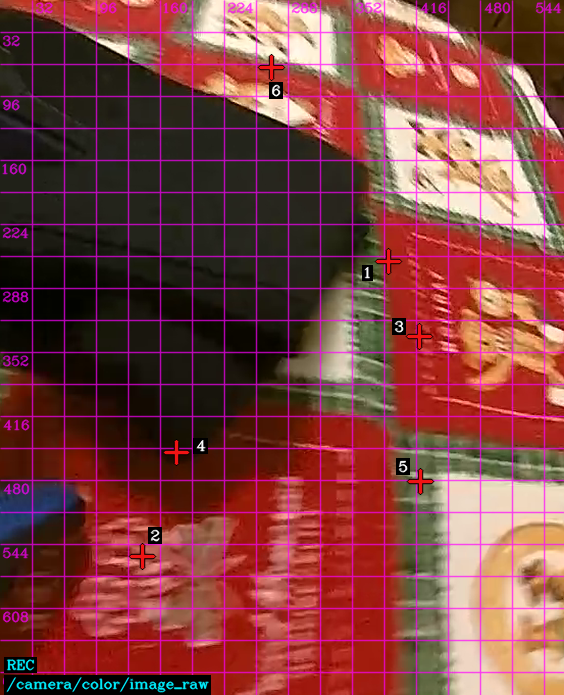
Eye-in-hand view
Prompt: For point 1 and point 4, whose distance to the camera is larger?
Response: point 1

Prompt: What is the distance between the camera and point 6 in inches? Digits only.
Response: 11.1

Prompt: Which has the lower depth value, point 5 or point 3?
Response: point 5

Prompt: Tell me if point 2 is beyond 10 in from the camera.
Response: no

